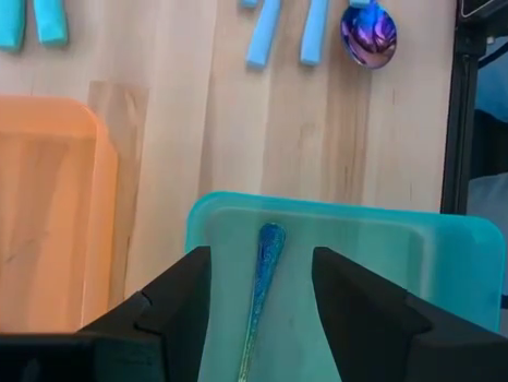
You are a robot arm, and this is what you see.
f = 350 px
How much more must the gripper move forward for its fingers to be level with the blue-handled utensil located at [257, 286]?
Answer: 5 inches
pointing line of jaws within 2 inches of the blue-handled utensil located at [257, 286]
True or false?
Answer: false
